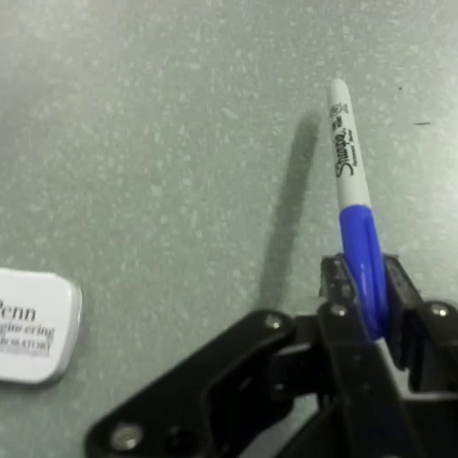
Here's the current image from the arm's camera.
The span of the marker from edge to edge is 11 mm.
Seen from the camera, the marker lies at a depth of 162 mm.
